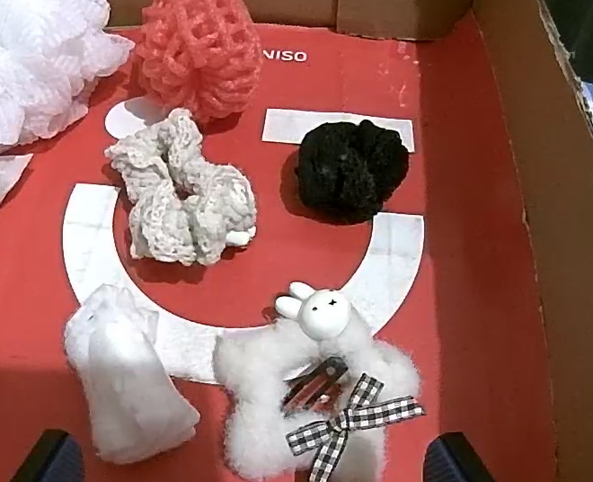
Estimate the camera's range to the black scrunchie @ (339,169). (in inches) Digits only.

7.6

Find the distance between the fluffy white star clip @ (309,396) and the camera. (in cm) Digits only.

15.7

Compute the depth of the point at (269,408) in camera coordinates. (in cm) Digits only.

15.3

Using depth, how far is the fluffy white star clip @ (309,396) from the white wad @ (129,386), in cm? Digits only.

5.2

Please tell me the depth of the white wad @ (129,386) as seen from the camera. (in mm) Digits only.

148

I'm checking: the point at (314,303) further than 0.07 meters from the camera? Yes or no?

yes

